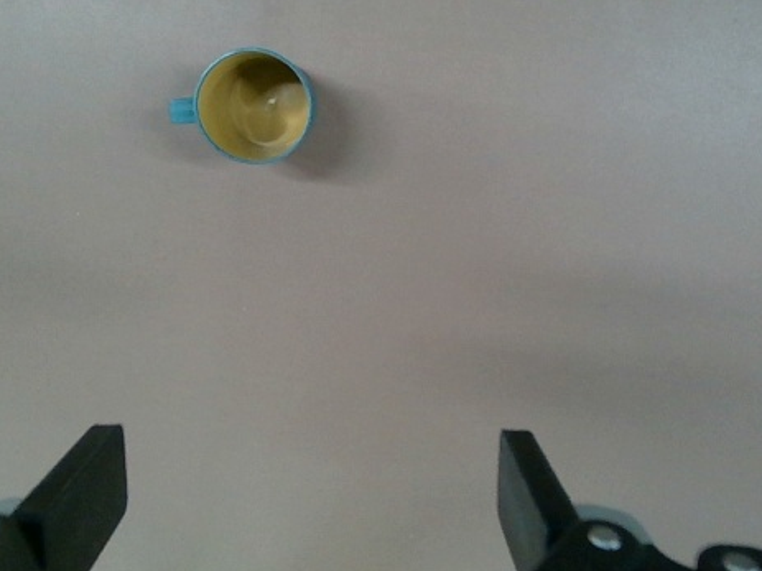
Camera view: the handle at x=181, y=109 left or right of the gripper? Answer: Left
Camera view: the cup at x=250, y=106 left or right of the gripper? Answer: Left
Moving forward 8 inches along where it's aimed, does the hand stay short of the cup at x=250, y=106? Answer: Yes
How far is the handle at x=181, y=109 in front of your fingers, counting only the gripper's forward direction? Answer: 0.353 meters
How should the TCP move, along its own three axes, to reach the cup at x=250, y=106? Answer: Left by 0.078 meters, up by 0.105 meters, forward by 0.392 meters
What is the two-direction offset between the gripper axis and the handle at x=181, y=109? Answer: Left by 0.126 meters, up by 0.100 meters
